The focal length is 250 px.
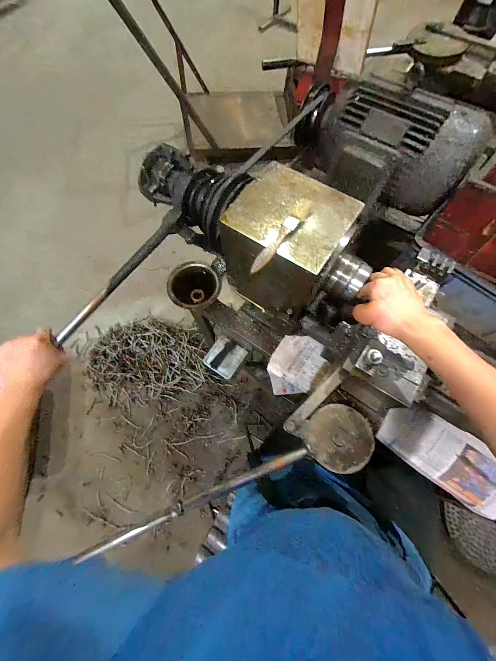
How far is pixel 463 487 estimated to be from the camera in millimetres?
507

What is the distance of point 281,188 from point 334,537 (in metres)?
0.532

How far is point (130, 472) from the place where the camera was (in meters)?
1.188

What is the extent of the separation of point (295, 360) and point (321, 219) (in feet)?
1.077

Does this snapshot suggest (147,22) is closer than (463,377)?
No

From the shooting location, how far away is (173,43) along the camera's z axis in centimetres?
158.5

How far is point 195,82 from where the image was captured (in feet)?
5.887

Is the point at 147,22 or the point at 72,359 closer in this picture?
the point at 72,359

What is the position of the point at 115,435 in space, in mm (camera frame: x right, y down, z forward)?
(-663, 528, 1246)

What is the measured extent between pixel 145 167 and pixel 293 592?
705 mm

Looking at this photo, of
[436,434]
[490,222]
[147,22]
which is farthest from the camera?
[147,22]

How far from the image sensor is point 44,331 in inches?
16.61

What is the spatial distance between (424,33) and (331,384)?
1289mm

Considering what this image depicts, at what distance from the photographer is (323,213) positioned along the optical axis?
1.268 ft

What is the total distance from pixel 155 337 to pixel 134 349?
112 millimetres

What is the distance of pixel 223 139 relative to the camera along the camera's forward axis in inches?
68.25

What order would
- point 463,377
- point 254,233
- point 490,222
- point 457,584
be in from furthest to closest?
1. point 457,584
2. point 490,222
3. point 254,233
4. point 463,377

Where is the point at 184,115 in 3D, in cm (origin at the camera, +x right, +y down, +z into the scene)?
(-37.2, -126.6, 145.8)

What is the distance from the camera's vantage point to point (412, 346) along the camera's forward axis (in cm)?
32.9

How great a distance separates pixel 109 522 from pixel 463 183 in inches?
67.01

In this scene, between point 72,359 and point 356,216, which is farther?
point 72,359

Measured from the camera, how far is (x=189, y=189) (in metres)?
0.454

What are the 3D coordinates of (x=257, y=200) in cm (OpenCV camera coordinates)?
(1.5, -20.6, 39.4)
